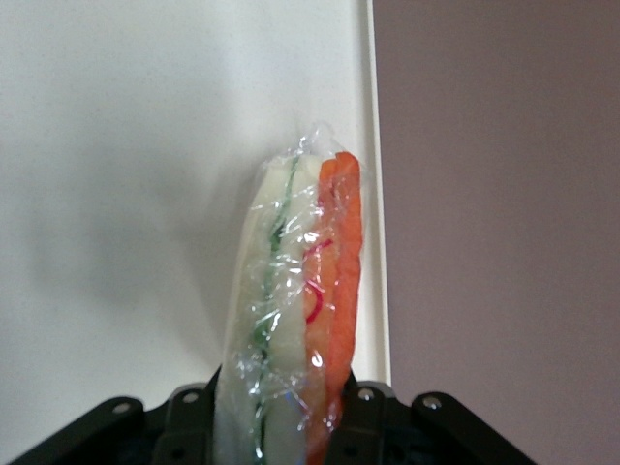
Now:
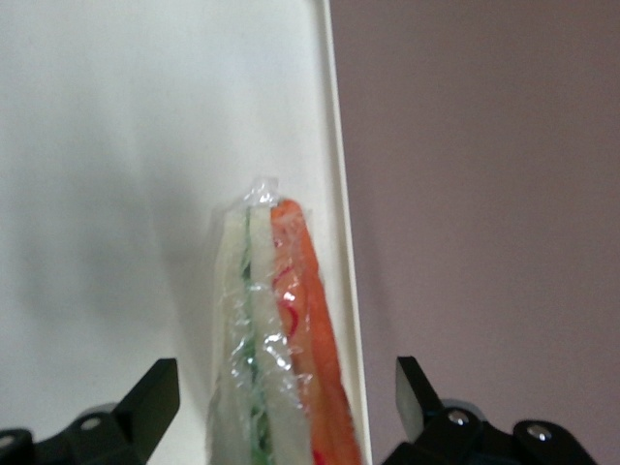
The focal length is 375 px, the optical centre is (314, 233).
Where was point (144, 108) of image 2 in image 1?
[185, 42]
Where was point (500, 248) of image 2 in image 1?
[524, 202]
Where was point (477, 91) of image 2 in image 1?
[511, 44]
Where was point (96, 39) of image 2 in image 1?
out of view
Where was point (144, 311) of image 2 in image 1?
[181, 241]
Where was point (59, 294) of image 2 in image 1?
[102, 219]
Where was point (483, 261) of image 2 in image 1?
[507, 214]
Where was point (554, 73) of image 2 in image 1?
[592, 28]
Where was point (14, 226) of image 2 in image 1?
[60, 151]
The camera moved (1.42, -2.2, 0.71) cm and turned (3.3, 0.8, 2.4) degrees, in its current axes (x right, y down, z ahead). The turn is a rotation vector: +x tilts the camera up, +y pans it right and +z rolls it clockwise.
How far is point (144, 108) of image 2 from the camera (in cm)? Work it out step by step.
Match in image 1: (185, 42)
Lens distortion: small
With the camera's turn undone = (185, 42) rotated by (-3.3, -0.8, -2.4) degrees = (175, 73)
Disparity in y = 73 - 108 = -35 px
Pixels from centre = 73 - 233 = -160 px
Depth = (focal length × move down - pixels from centre × move ahead) / disparity = (375 × (-2.2) - (-160) × 0.71) / (-35) = (-825 - (-113.6)) / (-35) = -711.4 / (-35) = 20.3 cm
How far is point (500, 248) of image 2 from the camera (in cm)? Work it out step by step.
Match in image 1: (524, 202)
Lens distortion: small
With the camera's turn undone = (524, 202) rotated by (-3.3, -0.8, -2.4) degrees = (515, 215)
Disparity in y = 215 - 248 = -33 px
Pixels from centre = 215 - 233 = -18 px
Depth = (focal length × move down - pixels from centre × move ahead) / disparity = (375 × (-2.2) - (-18) × 0.71) / (-33) = (-825 - (-12.78)) / (-33) = -812.22 / (-33) = 24.6 cm
